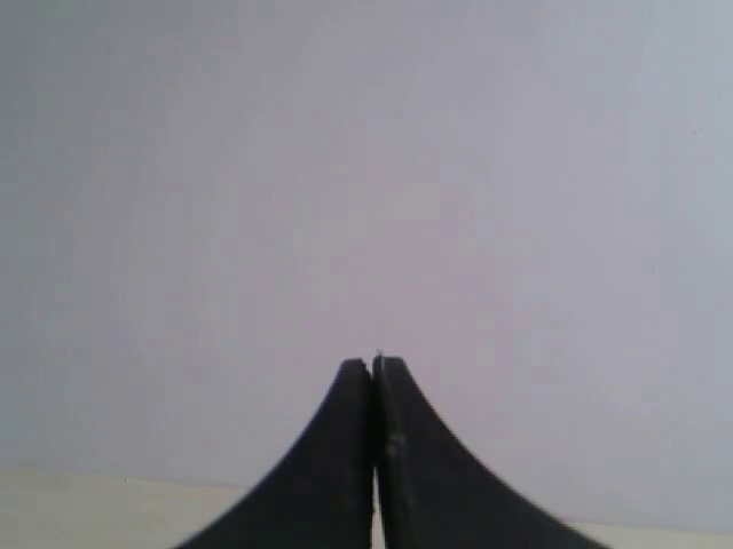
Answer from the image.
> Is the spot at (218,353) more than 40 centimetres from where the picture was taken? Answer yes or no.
Yes.
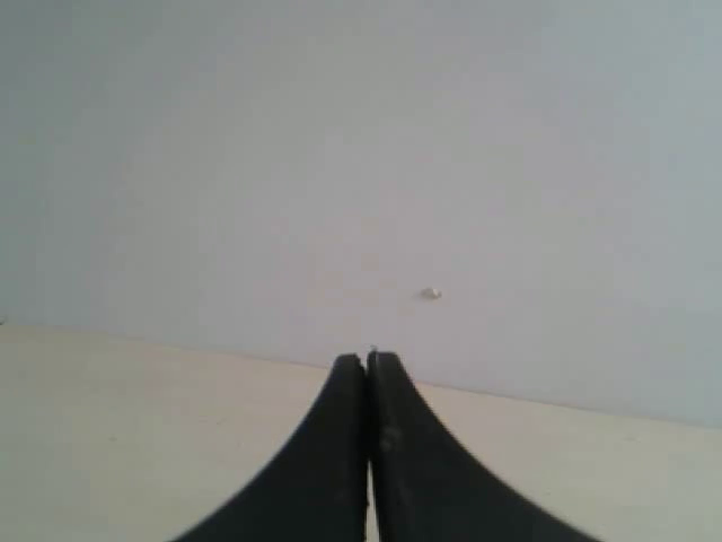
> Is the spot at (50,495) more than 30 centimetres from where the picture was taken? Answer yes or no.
Yes.
